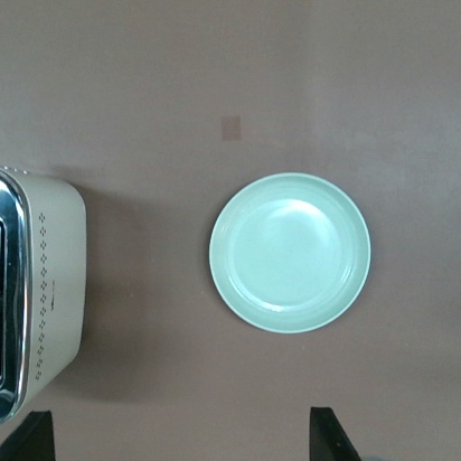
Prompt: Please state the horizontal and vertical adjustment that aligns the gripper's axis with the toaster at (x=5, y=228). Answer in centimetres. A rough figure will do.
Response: 17 centimetres to the left, 7 centimetres up

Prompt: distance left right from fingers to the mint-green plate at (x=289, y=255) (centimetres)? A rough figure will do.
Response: 11 centimetres to the right

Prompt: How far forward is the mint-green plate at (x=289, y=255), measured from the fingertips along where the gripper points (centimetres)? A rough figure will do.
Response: Approx. 39 centimetres

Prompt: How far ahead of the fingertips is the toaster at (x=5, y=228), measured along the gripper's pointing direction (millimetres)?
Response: Approx. 225 millimetres

